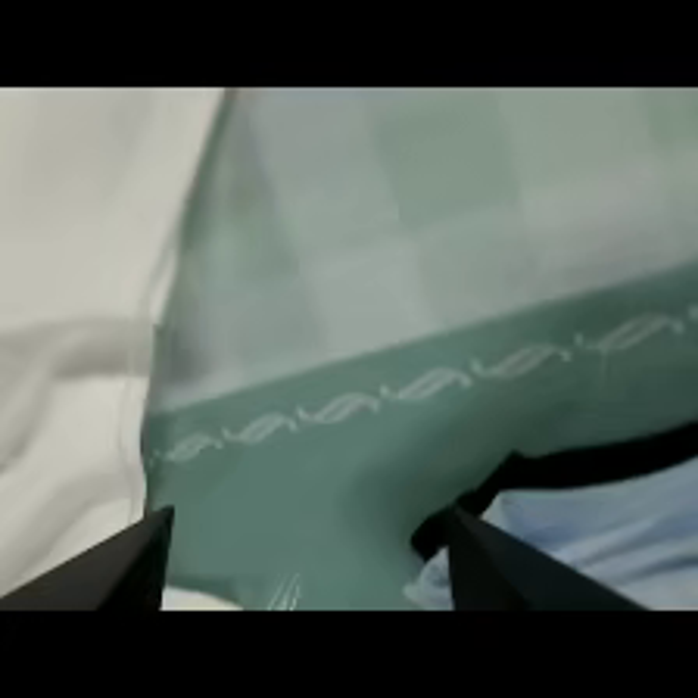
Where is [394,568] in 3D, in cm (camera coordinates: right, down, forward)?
(3.9, 7.6, 30.4)

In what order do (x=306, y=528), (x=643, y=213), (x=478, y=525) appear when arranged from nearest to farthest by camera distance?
(x=478, y=525), (x=643, y=213), (x=306, y=528)

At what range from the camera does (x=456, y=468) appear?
0.919 feet

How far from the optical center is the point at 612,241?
9.56 inches

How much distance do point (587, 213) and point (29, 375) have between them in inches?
9.64

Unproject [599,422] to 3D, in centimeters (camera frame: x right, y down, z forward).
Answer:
(10.9, 1.2, 26.3)

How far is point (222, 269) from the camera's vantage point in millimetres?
286

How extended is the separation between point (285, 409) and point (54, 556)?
15.9 centimetres

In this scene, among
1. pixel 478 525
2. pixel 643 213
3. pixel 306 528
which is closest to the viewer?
pixel 478 525

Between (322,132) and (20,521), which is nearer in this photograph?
(322,132)

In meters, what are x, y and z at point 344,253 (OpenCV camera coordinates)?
(0.016, -0.051, 0.269)

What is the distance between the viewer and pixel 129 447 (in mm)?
326

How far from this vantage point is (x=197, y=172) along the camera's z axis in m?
0.278

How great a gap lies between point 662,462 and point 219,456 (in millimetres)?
175

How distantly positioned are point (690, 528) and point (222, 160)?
0.725 ft

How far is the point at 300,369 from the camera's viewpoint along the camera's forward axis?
0.287m

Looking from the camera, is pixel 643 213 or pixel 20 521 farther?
pixel 20 521

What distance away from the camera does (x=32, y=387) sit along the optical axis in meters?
0.332

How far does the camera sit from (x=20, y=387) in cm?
33.4

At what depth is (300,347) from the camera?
0.935 ft

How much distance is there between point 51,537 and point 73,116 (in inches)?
7.95

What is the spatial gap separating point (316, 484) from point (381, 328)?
74mm
